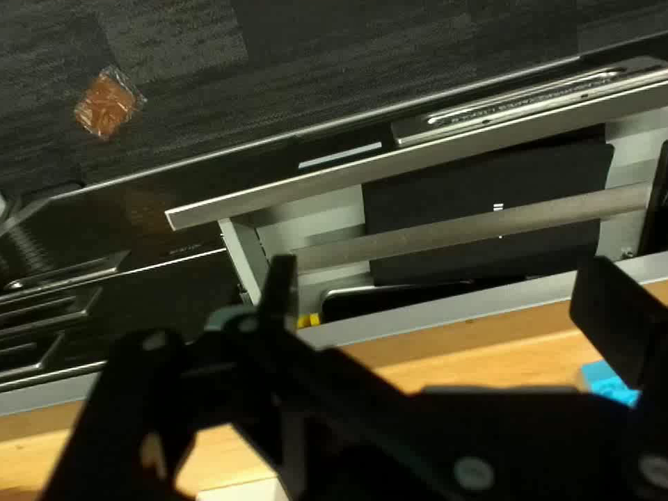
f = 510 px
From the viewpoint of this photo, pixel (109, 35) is 126.6 centimeters away.
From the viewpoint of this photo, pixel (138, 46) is 127.7 centimeters away.
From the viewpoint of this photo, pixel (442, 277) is 48.0 centimeters away.
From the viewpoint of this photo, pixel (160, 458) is 8.1 centimeters away.
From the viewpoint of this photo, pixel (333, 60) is 128.3 centimeters away.
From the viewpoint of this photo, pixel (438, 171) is 42.6 centimeters away.
